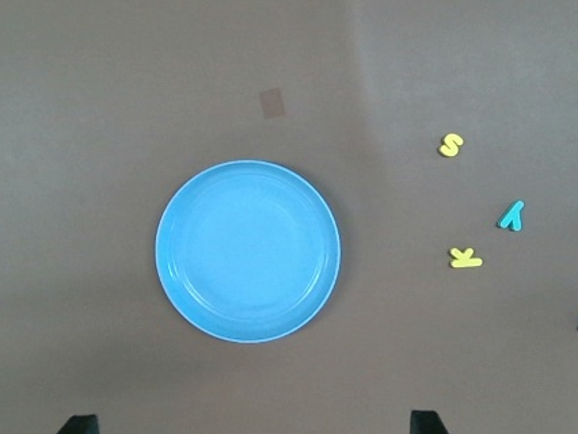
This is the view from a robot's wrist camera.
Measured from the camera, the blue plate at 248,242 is 581 mm away.
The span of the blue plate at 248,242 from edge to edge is 196 mm.
